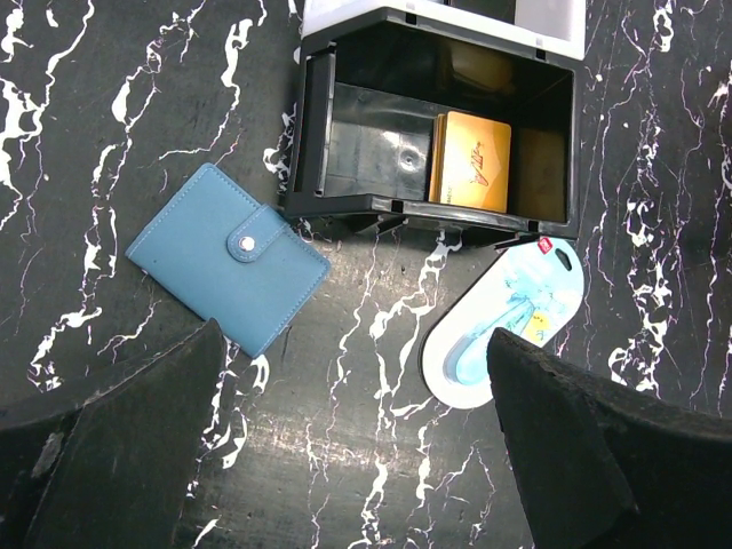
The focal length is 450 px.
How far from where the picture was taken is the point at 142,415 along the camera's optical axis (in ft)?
0.312

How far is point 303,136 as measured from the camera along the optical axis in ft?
0.941

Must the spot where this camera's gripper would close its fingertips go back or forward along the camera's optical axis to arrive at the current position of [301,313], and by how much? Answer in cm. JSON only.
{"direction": "forward", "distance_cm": 16.0}

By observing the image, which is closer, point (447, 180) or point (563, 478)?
point (563, 478)

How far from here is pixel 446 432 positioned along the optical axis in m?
0.333

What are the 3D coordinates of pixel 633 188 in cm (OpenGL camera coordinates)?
(24.6, 8.0, -39.7)

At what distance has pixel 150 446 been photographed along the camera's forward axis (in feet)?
0.325

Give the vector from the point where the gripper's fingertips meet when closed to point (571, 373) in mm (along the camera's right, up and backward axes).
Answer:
(49, -2, 51)

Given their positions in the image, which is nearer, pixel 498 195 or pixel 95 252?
pixel 95 252

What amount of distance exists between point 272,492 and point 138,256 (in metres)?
0.175

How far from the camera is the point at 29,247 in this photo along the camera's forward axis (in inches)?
10.52

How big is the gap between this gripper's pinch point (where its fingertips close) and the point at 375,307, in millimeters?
176

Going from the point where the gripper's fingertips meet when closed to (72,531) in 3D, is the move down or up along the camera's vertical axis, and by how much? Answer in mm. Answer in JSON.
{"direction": "down", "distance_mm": 24}

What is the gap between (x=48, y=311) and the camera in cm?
26.8

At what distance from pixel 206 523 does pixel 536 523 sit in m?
0.246

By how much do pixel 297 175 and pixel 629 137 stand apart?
0.312 m

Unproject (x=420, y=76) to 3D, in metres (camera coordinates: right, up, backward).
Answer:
(0.043, 0.140, -0.309)

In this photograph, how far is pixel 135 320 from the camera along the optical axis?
0.280m

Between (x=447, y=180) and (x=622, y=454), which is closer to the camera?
(x=622, y=454)

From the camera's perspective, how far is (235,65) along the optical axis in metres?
0.307

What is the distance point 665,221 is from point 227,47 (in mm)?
398

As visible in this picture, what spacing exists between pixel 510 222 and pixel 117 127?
10.00 inches

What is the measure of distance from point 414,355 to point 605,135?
0.262m

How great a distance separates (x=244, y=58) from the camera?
31.0 centimetres

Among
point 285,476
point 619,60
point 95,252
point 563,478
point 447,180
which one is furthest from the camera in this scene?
point 619,60

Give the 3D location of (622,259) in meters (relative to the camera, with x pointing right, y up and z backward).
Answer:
(0.231, 0.016, -0.388)

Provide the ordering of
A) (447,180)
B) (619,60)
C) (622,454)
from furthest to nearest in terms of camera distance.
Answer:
(619,60)
(447,180)
(622,454)
